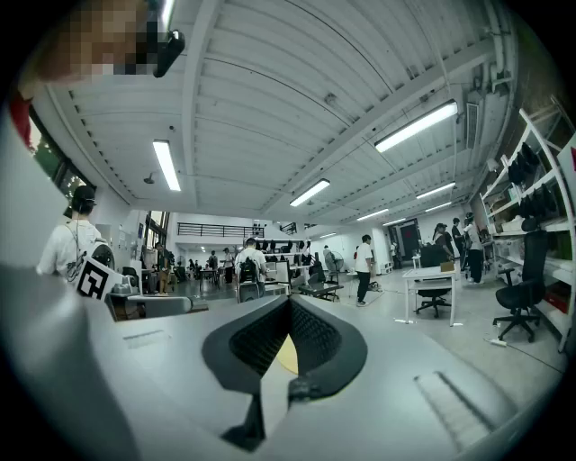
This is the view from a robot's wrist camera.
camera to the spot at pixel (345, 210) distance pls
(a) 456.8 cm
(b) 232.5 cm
a
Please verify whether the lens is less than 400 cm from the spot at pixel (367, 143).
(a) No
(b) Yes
b
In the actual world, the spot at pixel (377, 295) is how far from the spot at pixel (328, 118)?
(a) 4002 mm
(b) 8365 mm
a
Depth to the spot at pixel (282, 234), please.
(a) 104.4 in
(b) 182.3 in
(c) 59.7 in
b
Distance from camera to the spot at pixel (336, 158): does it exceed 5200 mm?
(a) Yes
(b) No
b
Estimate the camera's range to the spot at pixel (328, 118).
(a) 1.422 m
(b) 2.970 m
a
